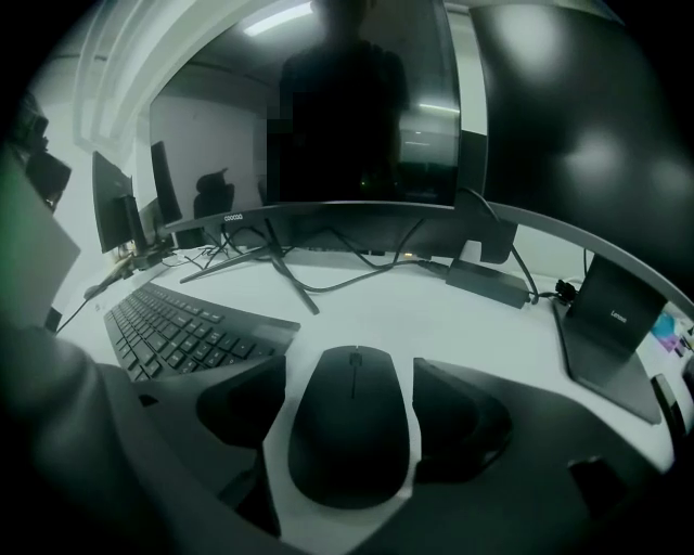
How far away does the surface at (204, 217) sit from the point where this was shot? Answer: 23.5 centimetres
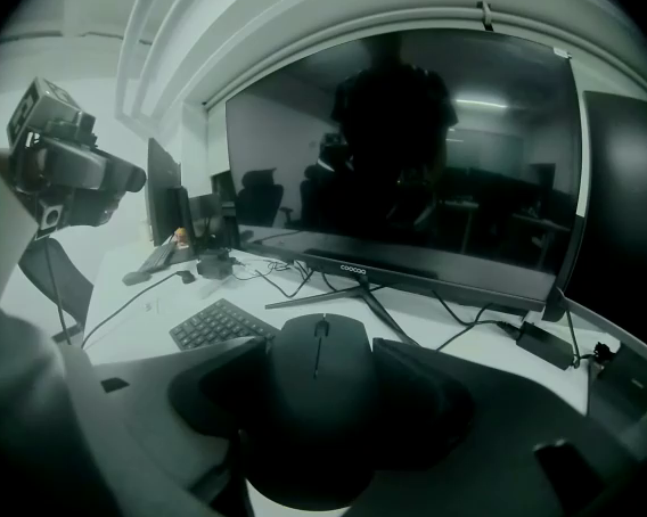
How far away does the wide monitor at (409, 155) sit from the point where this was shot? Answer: 18.2 centimetres
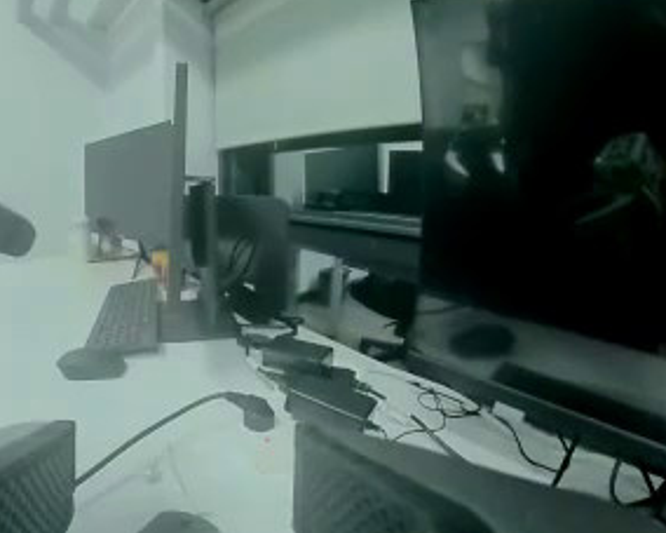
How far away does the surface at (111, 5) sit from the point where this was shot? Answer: 130.2 centimetres
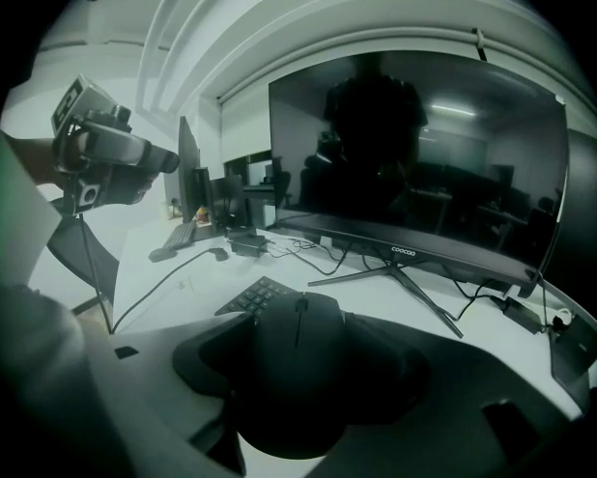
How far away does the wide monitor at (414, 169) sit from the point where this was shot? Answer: 18.1 centimetres
